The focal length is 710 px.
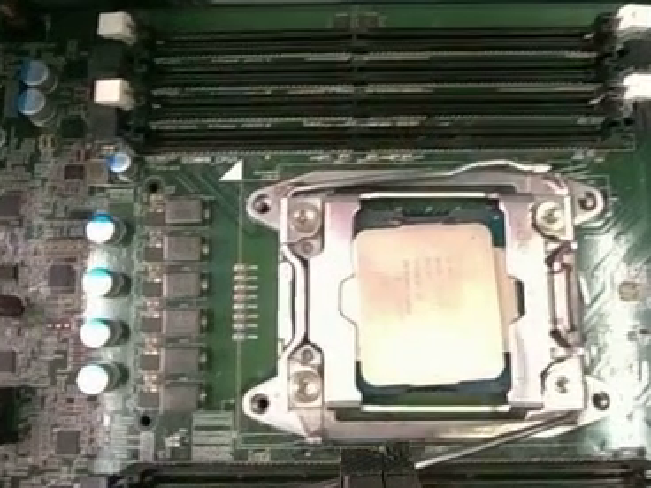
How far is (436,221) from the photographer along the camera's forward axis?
19.8 cm

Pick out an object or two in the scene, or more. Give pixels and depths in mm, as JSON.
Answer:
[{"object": "cover", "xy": [423, 297], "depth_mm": 191}]

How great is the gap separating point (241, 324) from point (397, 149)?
0.221 feet

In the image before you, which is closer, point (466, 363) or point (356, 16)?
point (466, 363)

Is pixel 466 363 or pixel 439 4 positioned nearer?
pixel 466 363

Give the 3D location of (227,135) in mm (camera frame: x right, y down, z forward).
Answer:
(-28, -32, 204)

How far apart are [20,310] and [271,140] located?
0.282ft

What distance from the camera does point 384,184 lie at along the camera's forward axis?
20.2 cm

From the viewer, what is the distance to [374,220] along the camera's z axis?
0.651ft

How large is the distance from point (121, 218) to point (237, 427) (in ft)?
0.224

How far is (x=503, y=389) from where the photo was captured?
0.190m

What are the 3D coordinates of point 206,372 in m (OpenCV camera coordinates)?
(-0.033, 0.035, 0.198)

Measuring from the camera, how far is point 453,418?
7.59 inches

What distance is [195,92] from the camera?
20.6 cm

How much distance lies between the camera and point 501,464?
191 millimetres

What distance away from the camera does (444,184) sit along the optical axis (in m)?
0.202

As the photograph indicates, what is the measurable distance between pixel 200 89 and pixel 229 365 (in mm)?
81
